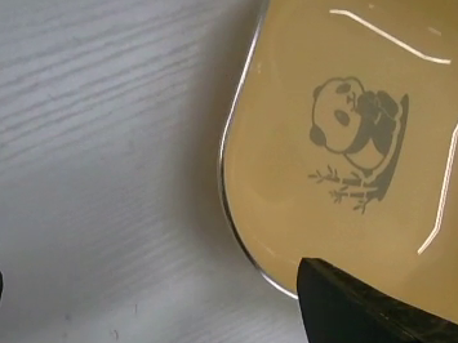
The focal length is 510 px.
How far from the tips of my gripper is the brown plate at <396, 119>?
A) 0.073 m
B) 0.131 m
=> B
